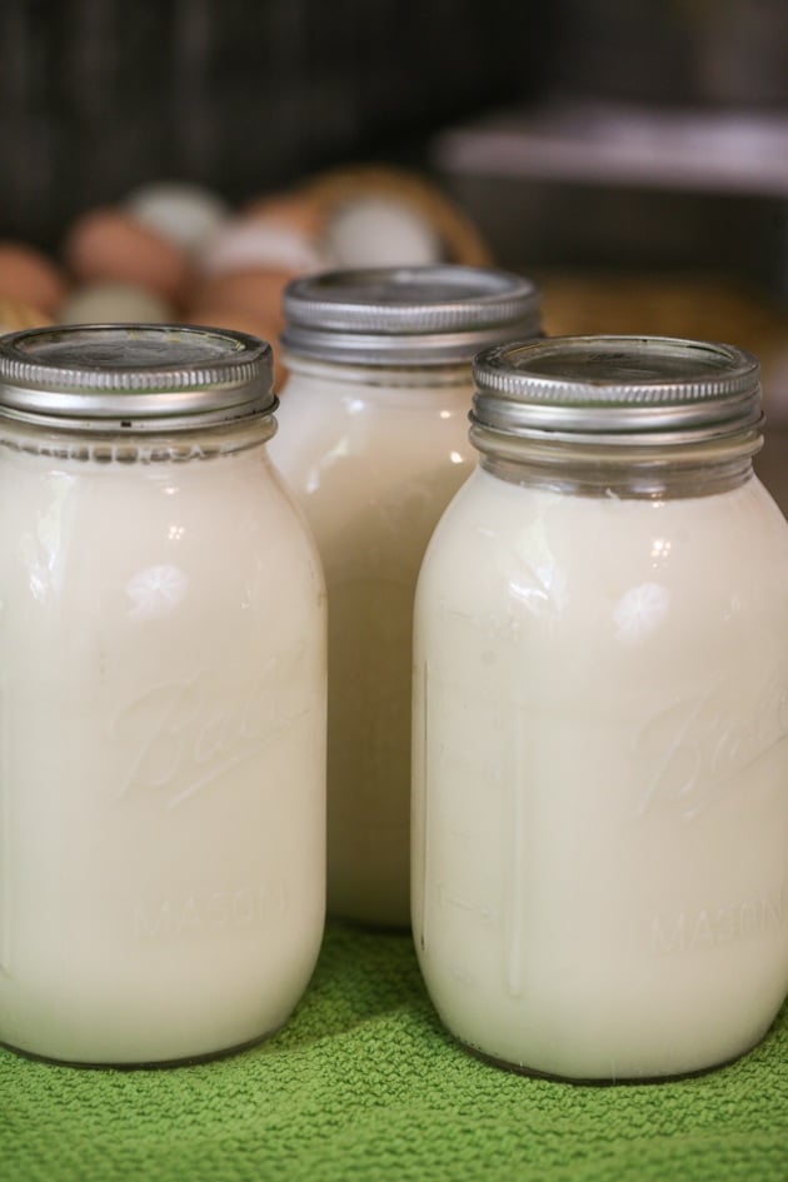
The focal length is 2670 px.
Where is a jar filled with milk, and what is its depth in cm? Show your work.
Location: (382, 515)
Opposite edges: (357, 916), (397, 270)
Size in pixels = sqrt((397 - 357)^2 + (916 - 270)^2) = 647 px
Real size: about 18.2 cm
Distance = focal length * real size / size in pixels = 2670 * 18.2 / 647 = 75.1 cm
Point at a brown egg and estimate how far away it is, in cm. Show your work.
Location: (125, 254)
Opposite edges: (69, 233), (188, 277)
Size in pixels = sqrt((188 - 69)^2 + (277 - 233)^2) = 127 px
Real size: about 5.0 cm
Distance = focal length * real size / size in pixels = 2670 * 5.0 / 127 = 105.1 cm
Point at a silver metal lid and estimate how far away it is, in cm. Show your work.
Location: (616, 389)
Opposite edges: (475, 384), (758, 392)
Size in pixels = sqrt((758 - 475)^2 + (392 - 384)^2) = 283 px
Real size: about 7.0 cm
Distance = focal length * real size / size in pixels = 2670 * 7.0 / 283 = 66.0 cm
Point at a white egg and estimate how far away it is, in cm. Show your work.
Location: (259, 249)
Opposite edges: (203, 249), (319, 250)
Size in pixels = sqrt((319 - 203)^2 + (250 - 249)^2) = 116 px
Real size: about 4.6 cm
Distance = focal length * real size / size in pixels = 2670 * 4.6 / 116 = 105.9 cm
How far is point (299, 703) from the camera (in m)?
0.69
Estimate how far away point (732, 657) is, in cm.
66.7
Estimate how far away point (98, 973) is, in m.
0.68
